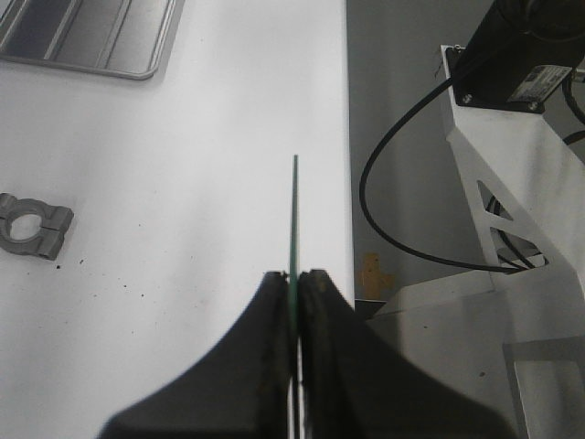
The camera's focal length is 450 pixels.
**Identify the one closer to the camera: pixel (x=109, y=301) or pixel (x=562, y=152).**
Pixel (x=109, y=301)

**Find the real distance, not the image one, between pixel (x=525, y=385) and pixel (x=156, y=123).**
47.3 cm

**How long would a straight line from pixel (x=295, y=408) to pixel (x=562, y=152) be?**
46.6 cm

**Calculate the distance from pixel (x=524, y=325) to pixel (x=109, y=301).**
45.2 cm

